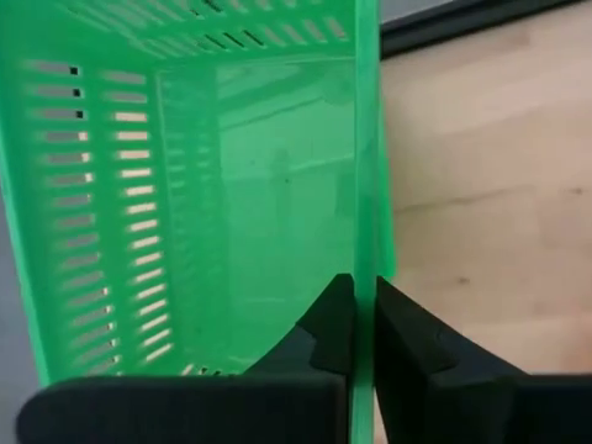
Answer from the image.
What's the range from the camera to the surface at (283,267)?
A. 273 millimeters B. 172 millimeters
B

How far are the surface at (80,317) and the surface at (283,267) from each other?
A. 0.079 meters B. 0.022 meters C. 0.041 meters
A

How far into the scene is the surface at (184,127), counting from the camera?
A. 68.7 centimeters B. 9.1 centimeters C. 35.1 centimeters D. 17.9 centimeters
D

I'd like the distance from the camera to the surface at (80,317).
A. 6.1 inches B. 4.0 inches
A

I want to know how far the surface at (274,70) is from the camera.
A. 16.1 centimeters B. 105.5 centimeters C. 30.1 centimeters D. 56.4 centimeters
A

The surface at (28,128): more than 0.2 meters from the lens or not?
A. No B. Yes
A

